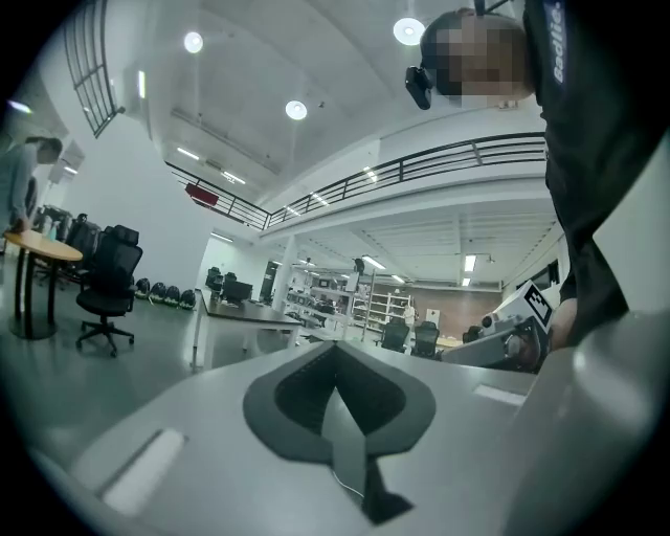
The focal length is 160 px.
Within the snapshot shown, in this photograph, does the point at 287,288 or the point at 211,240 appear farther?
the point at 211,240

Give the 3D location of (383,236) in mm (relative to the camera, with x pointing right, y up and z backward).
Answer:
(1044, 596, -3322)

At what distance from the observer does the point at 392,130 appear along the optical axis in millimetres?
2909

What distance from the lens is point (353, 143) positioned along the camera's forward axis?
3.50 meters

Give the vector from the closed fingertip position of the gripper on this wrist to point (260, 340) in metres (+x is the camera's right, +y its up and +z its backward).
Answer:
(-1.303, -1.279, -2.292)

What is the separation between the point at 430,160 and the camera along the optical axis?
6.874 ft

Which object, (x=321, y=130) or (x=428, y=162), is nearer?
(x=428, y=162)

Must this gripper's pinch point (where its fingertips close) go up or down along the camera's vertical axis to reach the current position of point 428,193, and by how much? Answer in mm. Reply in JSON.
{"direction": "up", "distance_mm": 992}

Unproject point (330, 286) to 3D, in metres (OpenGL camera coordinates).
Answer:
(-0.093, -0.402, -2.738)

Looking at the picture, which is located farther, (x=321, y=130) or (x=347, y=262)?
(x=347, y=262)

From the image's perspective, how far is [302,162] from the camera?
4487mm

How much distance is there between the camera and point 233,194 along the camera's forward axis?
4.87 metres

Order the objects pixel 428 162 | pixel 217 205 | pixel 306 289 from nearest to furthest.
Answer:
pixel 428 162, pixel 306 289, pixel 217 205

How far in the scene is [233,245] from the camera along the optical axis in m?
5.12

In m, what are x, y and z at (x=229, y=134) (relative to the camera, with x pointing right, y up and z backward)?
(-3.277, 4.003, -3.514)

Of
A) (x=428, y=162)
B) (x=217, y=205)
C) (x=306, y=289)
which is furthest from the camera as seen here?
(x=217, y=205)

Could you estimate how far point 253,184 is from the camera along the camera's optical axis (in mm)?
5399

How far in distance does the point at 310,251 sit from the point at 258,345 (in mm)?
3022

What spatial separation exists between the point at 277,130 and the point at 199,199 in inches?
119.60

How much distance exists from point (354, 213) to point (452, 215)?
4.951 ft

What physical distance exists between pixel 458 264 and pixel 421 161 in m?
2.66

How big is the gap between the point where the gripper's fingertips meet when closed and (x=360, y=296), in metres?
2.47

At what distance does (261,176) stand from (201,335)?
18.248 ft

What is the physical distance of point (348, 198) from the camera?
9.701 ft

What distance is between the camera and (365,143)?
10.863 feet

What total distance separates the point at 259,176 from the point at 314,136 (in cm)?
279.0

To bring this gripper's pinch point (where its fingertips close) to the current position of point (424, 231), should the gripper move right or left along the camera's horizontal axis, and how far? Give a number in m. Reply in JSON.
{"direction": "right", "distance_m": 1.627}
